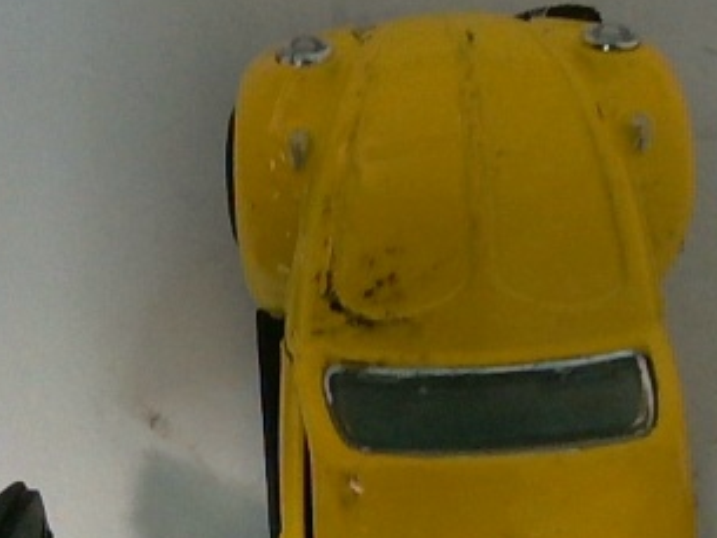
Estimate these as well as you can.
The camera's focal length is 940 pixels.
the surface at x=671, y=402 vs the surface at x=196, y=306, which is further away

surface at x=196, y=306

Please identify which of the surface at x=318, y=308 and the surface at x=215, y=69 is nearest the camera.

surface at x=318, y=308

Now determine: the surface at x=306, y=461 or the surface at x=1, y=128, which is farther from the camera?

surface at x=1, y=128

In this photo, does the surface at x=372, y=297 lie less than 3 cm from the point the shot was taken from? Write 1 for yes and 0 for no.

0

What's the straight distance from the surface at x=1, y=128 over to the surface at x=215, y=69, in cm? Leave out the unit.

2.7

